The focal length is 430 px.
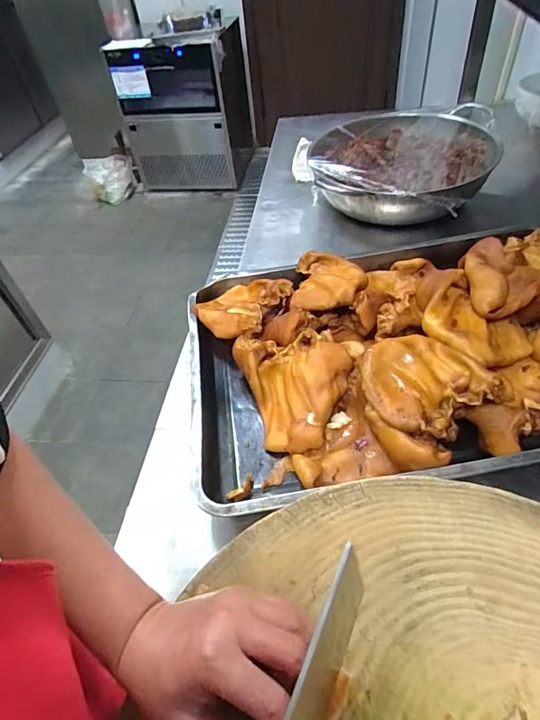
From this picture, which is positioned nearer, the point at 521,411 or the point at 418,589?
the point at 418,589

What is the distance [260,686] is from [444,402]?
1.045ft

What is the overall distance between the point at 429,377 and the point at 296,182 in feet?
2.298

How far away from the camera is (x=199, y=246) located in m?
2.349

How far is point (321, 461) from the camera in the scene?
0.491 m

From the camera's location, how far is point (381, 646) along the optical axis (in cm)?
31.6

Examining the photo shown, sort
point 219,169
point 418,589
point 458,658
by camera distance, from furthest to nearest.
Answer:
1. point 219,169
2. point 418,589
3. point 458,658

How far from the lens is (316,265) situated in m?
0.654

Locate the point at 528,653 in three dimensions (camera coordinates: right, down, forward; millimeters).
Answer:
(185, 210, 305)

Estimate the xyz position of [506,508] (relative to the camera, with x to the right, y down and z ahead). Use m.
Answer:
(0.205, 0.128, 0.369)

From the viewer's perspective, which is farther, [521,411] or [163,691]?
[521,411]

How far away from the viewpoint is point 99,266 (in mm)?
2404

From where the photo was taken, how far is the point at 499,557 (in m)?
0.346

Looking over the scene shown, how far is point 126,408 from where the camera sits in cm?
166.8

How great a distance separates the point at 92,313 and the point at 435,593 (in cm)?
203.8

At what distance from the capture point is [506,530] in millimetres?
358

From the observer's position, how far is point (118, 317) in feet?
6.583

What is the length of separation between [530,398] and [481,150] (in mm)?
610

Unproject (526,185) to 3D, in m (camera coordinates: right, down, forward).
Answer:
(0.688, -0.467, 1.144)

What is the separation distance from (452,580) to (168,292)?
6.325ft

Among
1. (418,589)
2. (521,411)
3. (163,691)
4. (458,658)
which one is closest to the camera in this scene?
(163,691)

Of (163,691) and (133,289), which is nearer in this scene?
(163,691)

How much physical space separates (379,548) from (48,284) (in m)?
2.353
